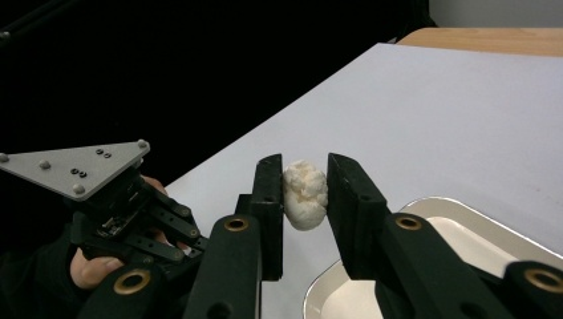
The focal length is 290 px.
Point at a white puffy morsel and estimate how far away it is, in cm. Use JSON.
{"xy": [306, 189], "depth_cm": 10.4}
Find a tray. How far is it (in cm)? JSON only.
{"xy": [485, 242], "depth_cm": 20.6}
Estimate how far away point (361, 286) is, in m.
0.224
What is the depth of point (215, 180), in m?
0.452
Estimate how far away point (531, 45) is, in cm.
36.4
